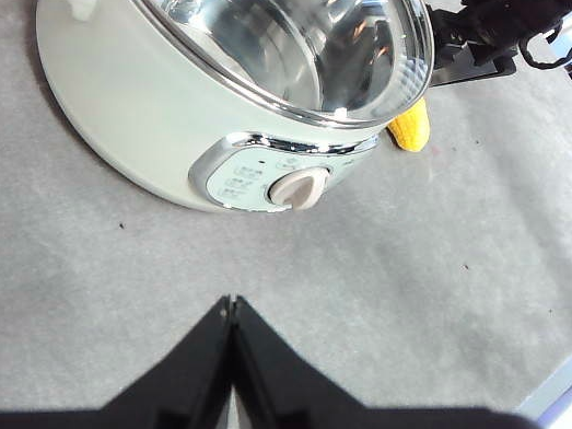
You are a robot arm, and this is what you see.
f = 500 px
Closer to the gripper's fingertips: the pot near (234, 78) or the lid near (318, 34)?

pot

Can you tell me whether the corn near (409, 127) or the round knob near (300, 189) is farther from the gripper's fingertips?

corn

